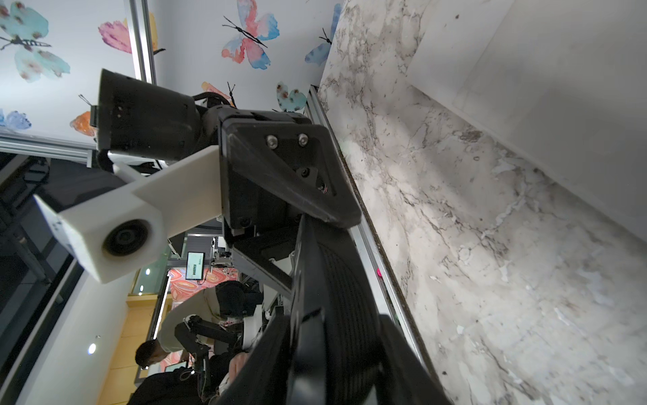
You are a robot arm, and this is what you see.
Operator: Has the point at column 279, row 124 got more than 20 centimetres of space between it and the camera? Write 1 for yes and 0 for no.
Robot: 0
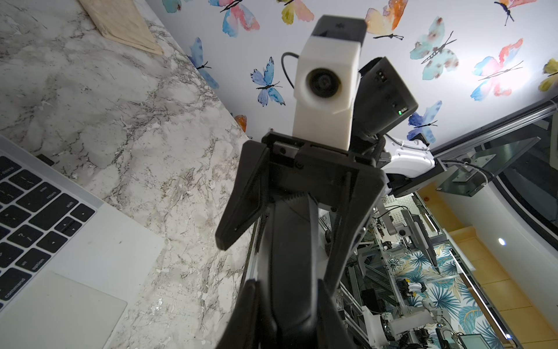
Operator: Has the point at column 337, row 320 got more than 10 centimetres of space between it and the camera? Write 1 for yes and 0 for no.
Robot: 0
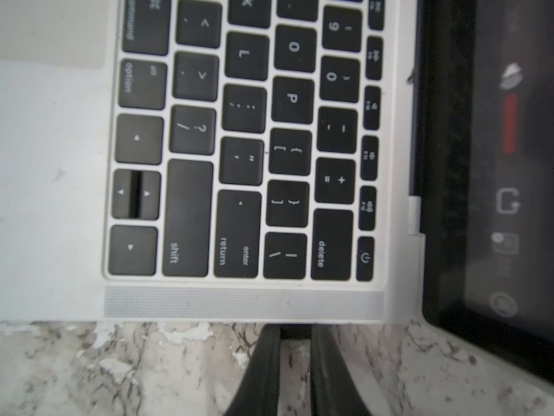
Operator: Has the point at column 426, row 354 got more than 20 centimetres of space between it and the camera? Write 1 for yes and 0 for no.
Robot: 0
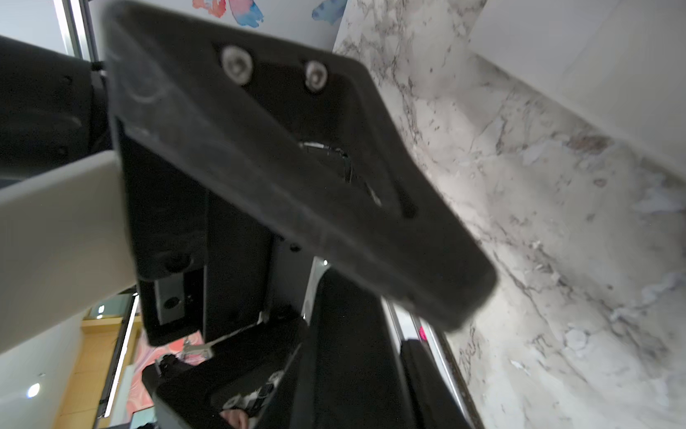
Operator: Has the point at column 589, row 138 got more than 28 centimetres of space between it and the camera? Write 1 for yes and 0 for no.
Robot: 0
